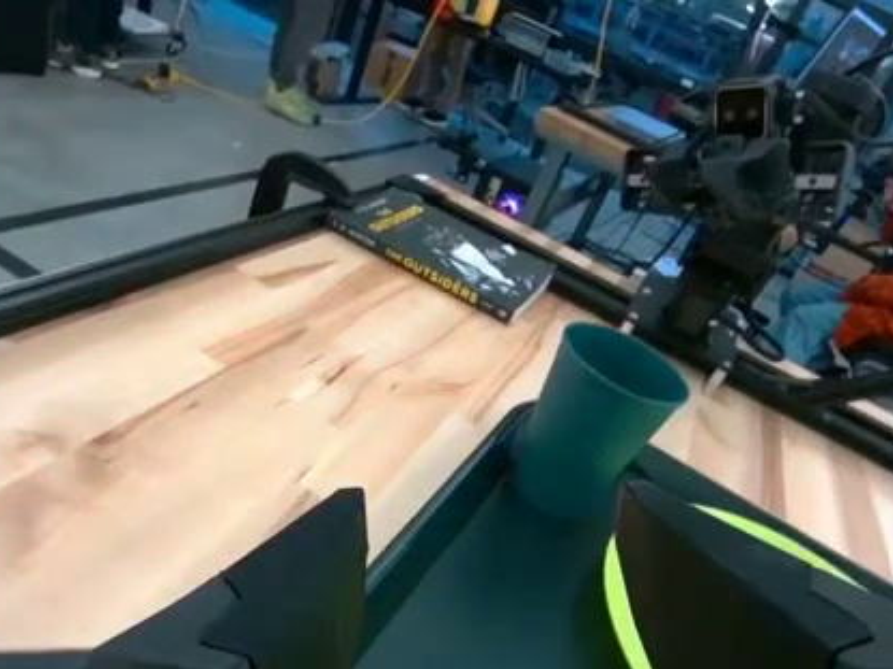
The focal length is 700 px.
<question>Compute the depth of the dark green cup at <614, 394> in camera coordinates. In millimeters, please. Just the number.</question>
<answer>380</answer>
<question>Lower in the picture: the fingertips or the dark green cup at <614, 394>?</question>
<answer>the fingertips</answer>
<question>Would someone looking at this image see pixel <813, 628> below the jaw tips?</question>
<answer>yes</answer>
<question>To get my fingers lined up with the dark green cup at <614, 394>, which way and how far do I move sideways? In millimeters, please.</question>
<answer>right by 91</answer>
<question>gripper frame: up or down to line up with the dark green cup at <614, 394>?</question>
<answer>down</answer>
